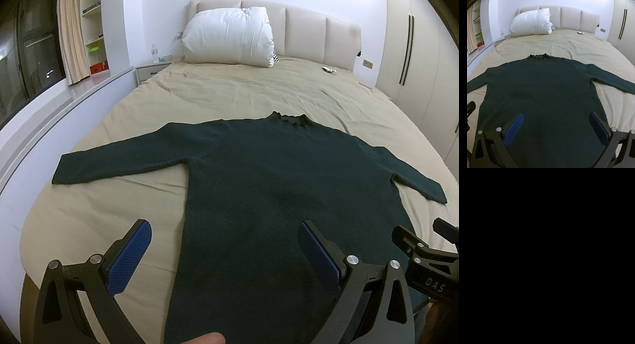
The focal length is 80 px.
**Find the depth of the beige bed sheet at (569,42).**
64.6 centimetres

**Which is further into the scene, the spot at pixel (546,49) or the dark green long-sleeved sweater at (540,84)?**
The spot at pixel (546,49)

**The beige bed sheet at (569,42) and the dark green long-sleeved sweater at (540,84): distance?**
57.0 centimetres

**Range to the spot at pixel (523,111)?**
19.4 centimetres

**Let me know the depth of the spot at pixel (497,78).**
28.7 centimetres

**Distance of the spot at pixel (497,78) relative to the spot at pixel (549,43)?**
49.9 centimetres

